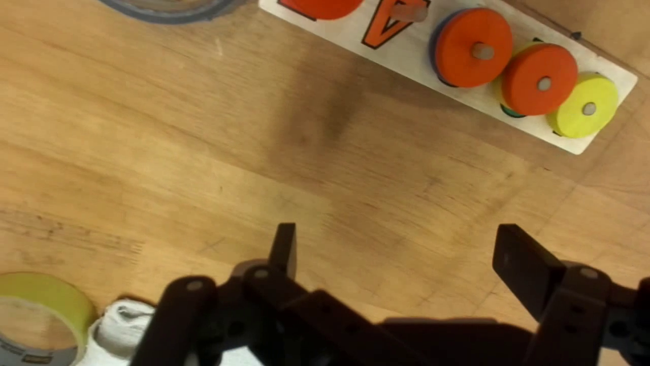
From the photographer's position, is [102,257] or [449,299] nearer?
[102,257]

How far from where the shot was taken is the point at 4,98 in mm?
209

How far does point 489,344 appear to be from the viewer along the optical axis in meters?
0.088

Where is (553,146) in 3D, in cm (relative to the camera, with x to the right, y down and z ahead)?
(15.0, -2.5, 24.6)

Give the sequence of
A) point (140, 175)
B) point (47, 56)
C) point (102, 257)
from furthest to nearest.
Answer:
point (102, 257)
point (140, 175)
point (47, 56)

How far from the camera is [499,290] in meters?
0.302

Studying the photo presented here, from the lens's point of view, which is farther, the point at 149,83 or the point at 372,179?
the point at 372,179

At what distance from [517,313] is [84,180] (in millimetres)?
343

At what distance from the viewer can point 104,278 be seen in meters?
0.270

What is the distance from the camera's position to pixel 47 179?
0.764ft

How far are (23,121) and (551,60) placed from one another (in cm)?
29.1

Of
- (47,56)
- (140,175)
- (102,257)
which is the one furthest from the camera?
(102,257)

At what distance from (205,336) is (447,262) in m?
0.223

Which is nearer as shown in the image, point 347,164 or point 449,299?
point 347,164

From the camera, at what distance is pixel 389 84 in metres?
0.220

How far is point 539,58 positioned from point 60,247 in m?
0.316

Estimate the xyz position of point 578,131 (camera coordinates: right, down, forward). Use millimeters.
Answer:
(147, -31, 217)

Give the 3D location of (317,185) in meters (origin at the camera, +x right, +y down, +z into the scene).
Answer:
(-0.006, 0.001, 0.247)

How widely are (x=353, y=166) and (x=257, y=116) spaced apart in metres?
0.068

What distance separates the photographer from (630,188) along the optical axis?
0.265 metres

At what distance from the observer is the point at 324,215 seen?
0.848 ft

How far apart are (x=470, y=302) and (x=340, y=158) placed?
17.1 cm

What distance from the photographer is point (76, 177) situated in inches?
9.19
